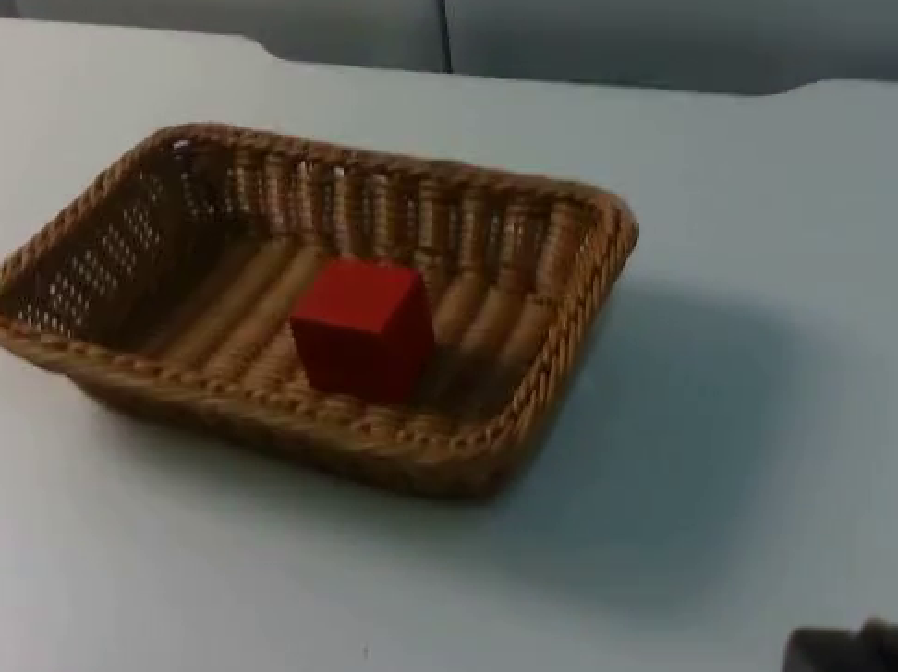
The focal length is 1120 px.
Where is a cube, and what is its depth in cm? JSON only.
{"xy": [361, 322], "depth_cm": 52.6}
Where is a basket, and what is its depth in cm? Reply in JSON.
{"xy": [266, 412], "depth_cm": 48.9}
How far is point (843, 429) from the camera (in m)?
0.531
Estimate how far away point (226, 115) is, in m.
0.797
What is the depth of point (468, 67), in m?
0.865
